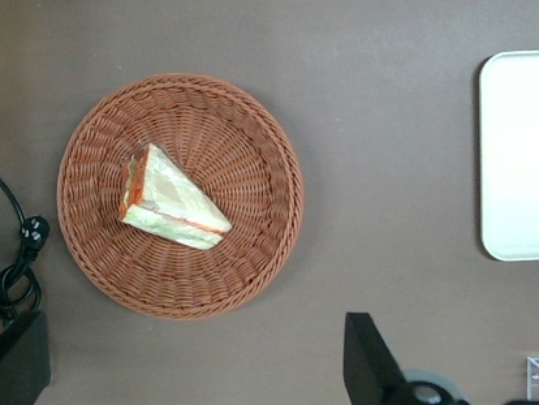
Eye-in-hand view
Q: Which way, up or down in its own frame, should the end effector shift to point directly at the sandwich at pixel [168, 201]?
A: down
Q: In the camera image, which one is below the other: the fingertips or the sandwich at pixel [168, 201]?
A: the fingertips
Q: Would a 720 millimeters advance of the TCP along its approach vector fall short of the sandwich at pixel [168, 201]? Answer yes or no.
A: no
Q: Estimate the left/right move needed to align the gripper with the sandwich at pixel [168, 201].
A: left by 0.061 meters
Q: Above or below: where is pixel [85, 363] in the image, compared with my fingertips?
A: below
